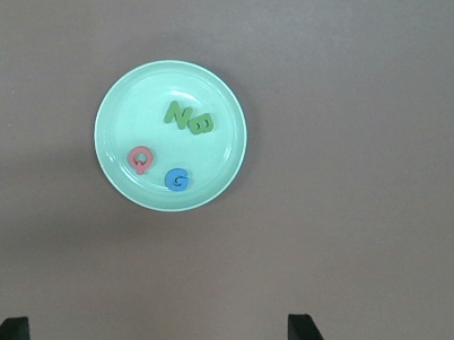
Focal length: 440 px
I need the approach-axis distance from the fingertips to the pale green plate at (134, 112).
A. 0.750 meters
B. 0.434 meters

B. 0.434 meters

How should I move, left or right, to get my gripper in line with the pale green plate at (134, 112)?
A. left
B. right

A. left

